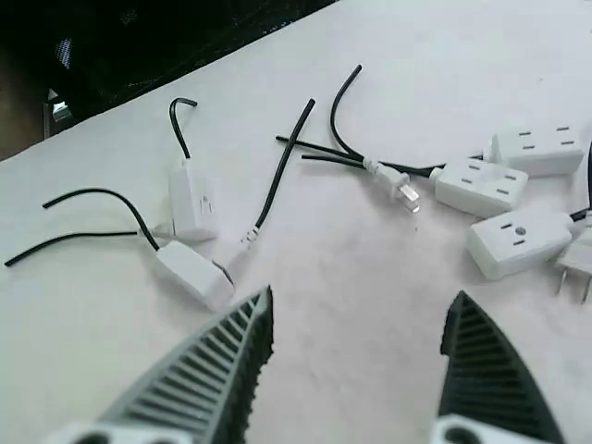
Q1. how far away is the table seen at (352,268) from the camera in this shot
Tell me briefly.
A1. Around 10.5 inches.

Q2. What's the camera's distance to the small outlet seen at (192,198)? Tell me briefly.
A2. Approximately 11.4 inches.

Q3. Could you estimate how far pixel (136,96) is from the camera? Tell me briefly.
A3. It's 26.1 inches away.

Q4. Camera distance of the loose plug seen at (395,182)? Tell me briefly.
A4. Approximately 10.6 inches.

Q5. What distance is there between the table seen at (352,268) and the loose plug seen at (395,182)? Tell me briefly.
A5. ~2.4 inches

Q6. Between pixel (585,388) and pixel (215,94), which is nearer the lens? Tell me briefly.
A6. That's pixel (585,388).

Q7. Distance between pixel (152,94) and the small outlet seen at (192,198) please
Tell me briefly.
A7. It comes to 7.8 inches.

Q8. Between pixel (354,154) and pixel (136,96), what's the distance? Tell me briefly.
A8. Just about 19.1 inches.

